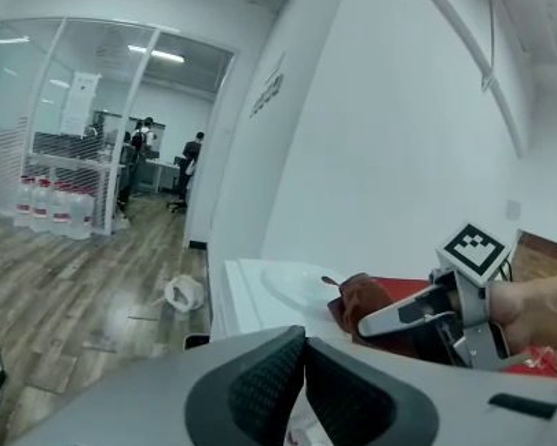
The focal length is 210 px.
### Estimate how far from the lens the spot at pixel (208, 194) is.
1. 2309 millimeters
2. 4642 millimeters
1. 2309 millimeters

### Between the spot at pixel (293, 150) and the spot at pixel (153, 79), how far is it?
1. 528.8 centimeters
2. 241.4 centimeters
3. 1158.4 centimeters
1. 528.8 centimeters

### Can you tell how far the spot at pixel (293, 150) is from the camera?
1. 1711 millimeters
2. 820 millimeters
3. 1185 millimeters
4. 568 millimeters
4. 568 millimeters

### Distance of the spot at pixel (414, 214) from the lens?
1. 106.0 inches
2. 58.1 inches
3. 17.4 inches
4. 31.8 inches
4. 31.8 inches

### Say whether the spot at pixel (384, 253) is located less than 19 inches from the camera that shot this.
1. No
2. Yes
1. No

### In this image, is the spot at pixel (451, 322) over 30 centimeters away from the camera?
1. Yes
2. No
2. No

